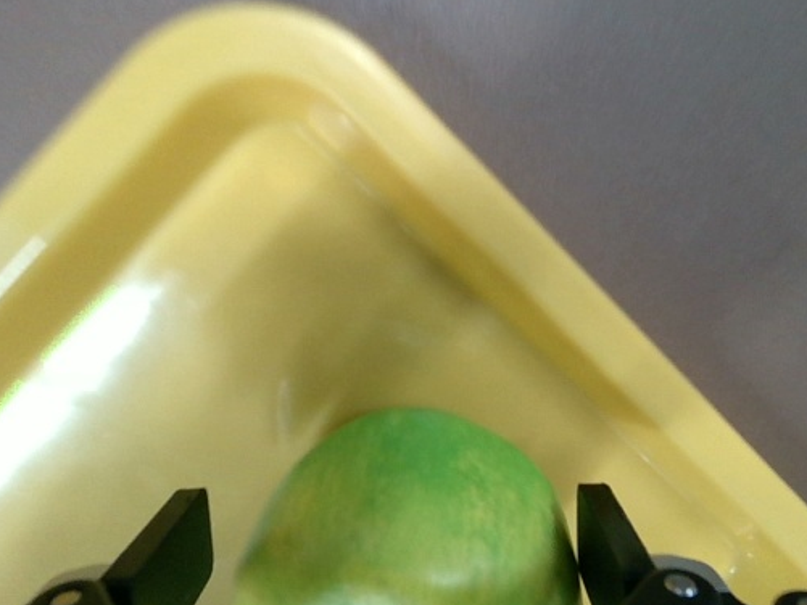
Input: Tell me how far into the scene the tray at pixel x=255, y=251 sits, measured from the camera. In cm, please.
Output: 16.6 cm
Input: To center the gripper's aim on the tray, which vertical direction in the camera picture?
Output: up
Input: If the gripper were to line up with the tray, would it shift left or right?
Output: left
